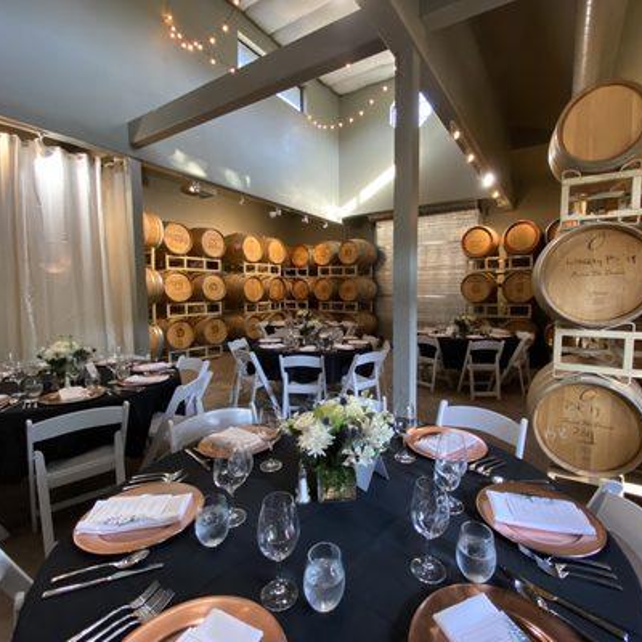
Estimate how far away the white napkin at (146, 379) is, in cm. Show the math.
Edge pixels: (124, 379), (168, 379)
Actual size ≈ 34.8 cm
Apparent size = 168 − 124 = 44 px
Focal length ≈ 360 px
Distance from the camera = focal length × actual size / apparent size = 360 × 34.8 / 44 = 284.7 cm
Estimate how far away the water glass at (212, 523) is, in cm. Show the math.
Edge pixels: (212, 492), (212, 548)
Actual size ≈ 16.6 cm
Apparent size = 548 − 492 = 56 px
Distance from the camera = focal length × actual size / apparent size = 360 × 16.6 / 56 = 106.7 cm
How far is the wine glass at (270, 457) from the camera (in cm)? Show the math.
Edge pixels: (271, 407), (270, 472)
Actual size ≈ 32.5 cm
Apparent size = √((271 − 270)² + (472 − 407)²) = 65 px
Distance from the camera = focal length × actual size / apparent size = 360 × 32.5 / 65 = 180.0 cm
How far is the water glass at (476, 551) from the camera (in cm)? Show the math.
Edge pixels: (476, 520), (475, 583)
Actual size ≈ 16.7 cm
Apparent size = √((476 − 475)² + (583 − 520)²) = 63 px
Distance from the camera = focal length × actual size / apparent size = 360 × 16.7 / 63 = 95.4 cm
